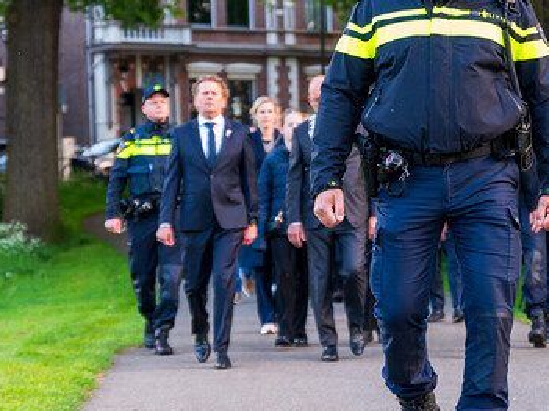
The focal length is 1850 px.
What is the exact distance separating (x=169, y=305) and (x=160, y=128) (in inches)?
54.9

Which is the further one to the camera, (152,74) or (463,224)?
(152,74)

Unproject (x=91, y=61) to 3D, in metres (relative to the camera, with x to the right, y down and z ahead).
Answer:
(-7.00, -5.51, 70.81)

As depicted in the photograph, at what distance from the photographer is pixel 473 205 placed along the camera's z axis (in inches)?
271

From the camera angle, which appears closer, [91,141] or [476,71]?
[476,71]

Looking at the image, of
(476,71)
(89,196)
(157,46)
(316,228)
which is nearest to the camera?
(476,71)

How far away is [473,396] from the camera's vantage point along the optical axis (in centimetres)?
690

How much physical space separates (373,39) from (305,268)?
7.95 meters

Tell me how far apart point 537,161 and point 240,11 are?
63.7 m

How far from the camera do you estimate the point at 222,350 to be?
12862 mm

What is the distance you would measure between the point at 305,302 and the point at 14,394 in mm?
4202

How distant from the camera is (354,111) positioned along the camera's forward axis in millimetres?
7170

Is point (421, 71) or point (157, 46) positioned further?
point (157, 46)

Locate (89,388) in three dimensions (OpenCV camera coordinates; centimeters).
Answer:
(-116, 115, 1167)

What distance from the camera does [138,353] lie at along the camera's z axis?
569 inches

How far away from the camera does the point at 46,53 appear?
30.0 metres

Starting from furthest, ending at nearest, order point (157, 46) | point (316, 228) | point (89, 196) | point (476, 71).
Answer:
point (157, 46), point (89, 196), point (316, 228), point (476, 71)

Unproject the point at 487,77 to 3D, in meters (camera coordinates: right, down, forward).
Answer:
(0.79, -0.48, 6.86)

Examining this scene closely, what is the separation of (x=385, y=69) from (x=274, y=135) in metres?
8.66

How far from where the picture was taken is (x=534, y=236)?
13588mm

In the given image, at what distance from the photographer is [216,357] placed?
13.2 m

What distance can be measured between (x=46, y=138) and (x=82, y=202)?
1533 cm

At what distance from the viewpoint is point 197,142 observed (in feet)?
43.1
